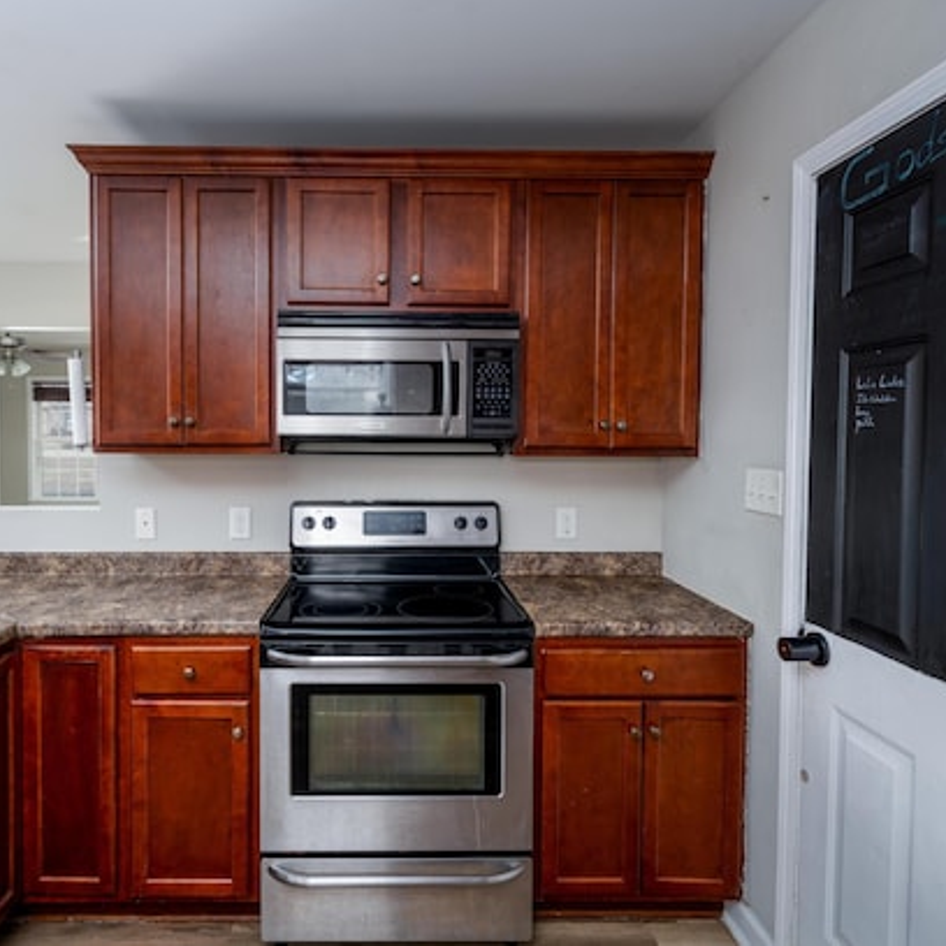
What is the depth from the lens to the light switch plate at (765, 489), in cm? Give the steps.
Opposite edges: (763, 467), (764, 514)
True span parallel to the image plane ≈ 13.0 cm
Span in the image = √((764 - 763)² + (514 - 467)²) = 47 px
Focal length ≈ 640 px
Depth = focal length × true span / span in the image = 640 × 13.0 / 47 = 177.0 cm
